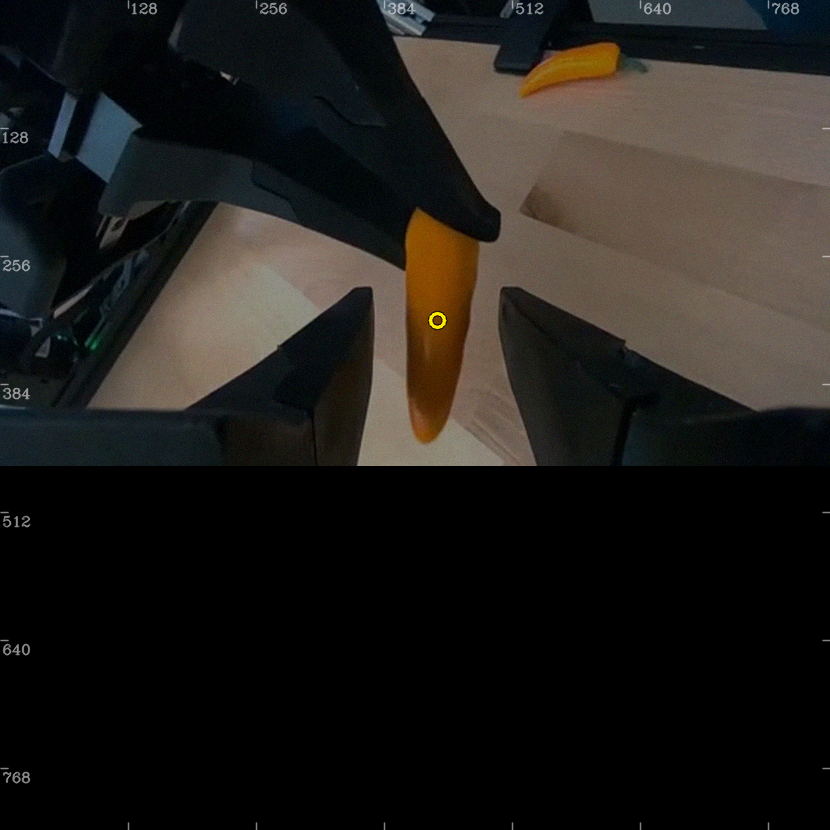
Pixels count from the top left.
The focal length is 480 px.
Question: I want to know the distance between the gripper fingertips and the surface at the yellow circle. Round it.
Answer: 1 cm

